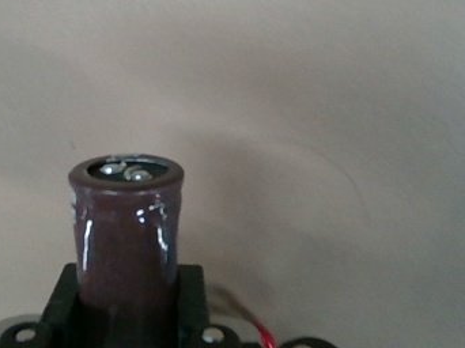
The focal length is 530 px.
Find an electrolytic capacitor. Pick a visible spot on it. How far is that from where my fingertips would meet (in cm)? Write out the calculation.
Where the fingertips would meet: pixel (131, 313), depth ~ 16.4 cm
Electrolytic capacitor: pixel (125, 196), depth ~ 12.8 cm
Forward = object depth - fingertip depth = 12.8 - 16.4 = -3.6 cm
Right of the fingertips ~ 0.1 cm
Down from the fingertips ~ -4.2 cm
Straight-line distance = sqrt(forward**2 + right**2 + down**2) = sqrt((-3.6)**2 + 0.1**2 + (-4.2)**2) = 5.5 cm
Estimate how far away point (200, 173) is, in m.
0.231
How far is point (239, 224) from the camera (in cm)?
23.4
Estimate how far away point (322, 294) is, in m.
0.236
